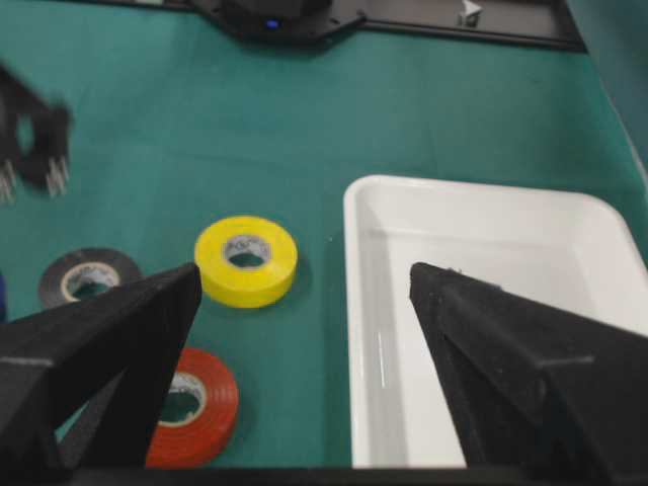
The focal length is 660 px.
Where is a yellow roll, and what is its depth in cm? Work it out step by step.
Pixel: (261, 250)
Edges: (195, 261), (296, 261)
Size in the image = 296 - 195 = 101 px
True size ≈ 6.9 cm
Depth = focal length · true size / size in the image = 660 · 6.9 / 101 = 45.1 cm
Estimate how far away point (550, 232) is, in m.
0.53
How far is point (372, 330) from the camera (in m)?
0.44
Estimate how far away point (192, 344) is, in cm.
42.4
